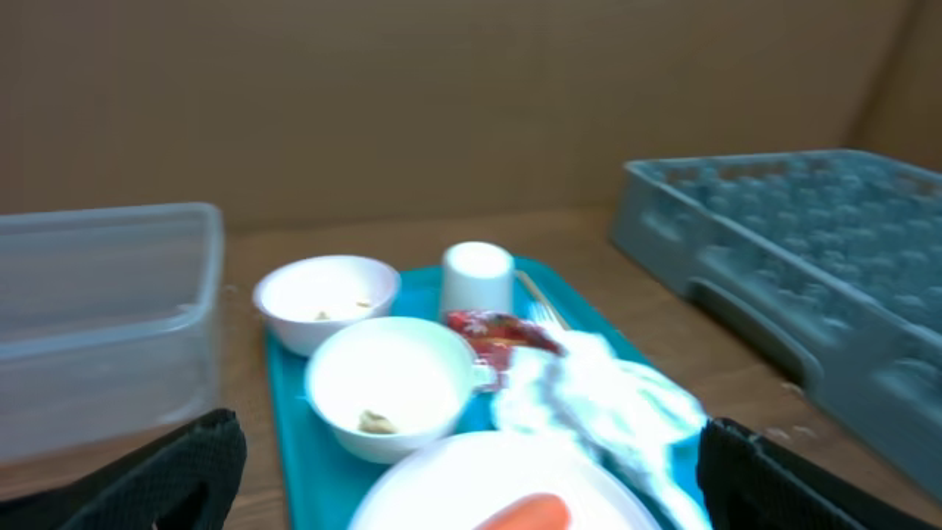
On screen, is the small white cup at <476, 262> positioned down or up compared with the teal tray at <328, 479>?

up

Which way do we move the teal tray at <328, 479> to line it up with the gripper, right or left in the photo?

right

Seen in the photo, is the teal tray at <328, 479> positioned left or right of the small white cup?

left

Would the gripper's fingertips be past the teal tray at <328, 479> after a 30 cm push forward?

yes

